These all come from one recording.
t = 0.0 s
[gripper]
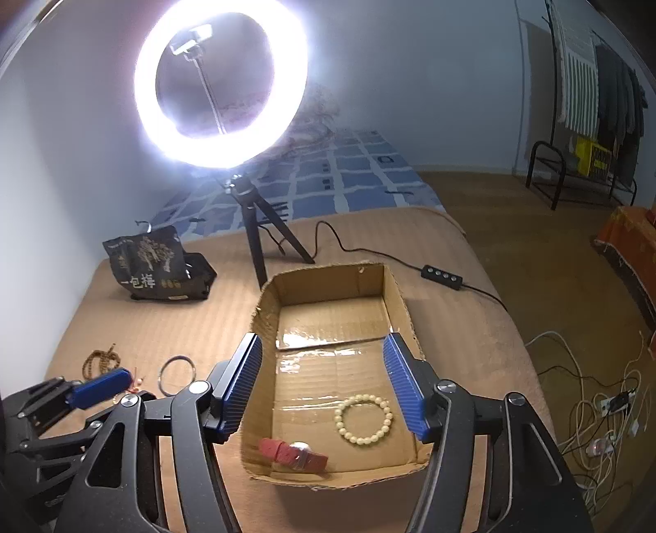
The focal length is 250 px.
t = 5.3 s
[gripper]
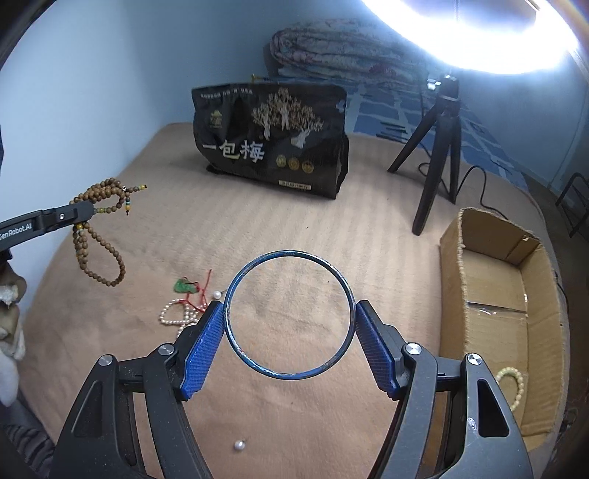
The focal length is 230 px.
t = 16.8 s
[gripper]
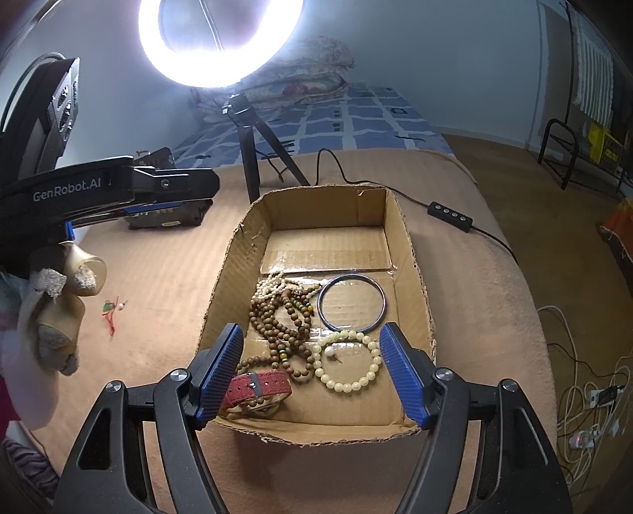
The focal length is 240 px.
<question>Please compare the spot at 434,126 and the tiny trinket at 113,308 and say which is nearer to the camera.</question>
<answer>tiny trinket at 113,308</answer>
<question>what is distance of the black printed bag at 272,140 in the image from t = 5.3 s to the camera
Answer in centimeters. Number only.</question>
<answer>27.8</answer>
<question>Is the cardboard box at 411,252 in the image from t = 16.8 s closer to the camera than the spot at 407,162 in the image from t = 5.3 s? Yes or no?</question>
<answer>Yes</answer>
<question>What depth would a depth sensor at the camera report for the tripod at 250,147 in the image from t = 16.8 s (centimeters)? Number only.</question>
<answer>31.1</answer>
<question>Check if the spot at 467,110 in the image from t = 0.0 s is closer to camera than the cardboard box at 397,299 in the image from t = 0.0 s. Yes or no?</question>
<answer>No</answer>
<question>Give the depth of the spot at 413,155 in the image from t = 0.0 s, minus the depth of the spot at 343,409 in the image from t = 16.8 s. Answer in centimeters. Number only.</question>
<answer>130.2</answer>
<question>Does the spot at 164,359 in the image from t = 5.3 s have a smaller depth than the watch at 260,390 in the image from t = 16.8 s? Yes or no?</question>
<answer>Yes</answer>
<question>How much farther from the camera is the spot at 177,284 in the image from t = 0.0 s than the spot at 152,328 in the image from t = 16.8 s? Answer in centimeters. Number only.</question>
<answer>13.1</answer>
